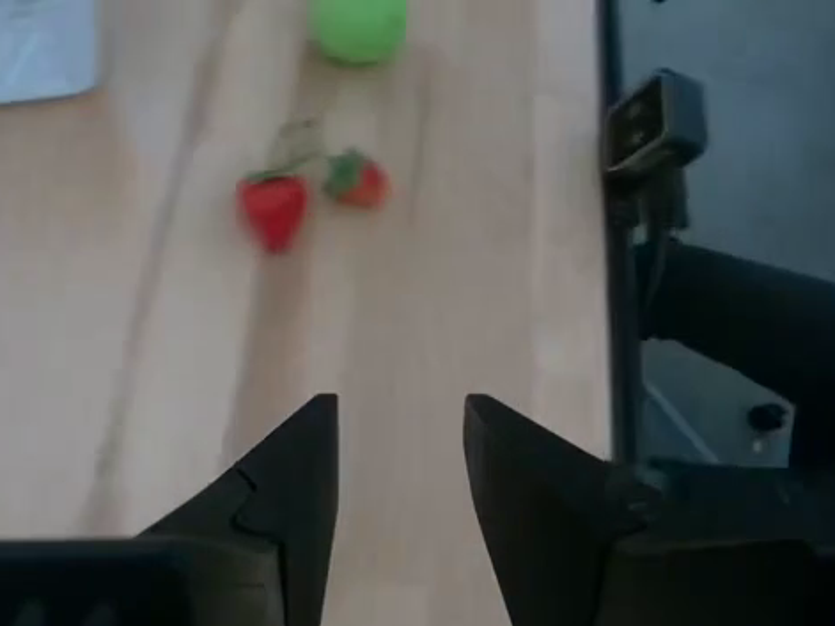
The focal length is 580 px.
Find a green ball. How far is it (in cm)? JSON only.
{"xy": [371, 36], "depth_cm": 28.5}
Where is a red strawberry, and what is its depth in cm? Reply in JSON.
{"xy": [272, 192], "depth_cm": 24.7}
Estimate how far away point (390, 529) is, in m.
0.244
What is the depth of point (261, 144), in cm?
28.4
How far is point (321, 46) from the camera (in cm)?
29.6
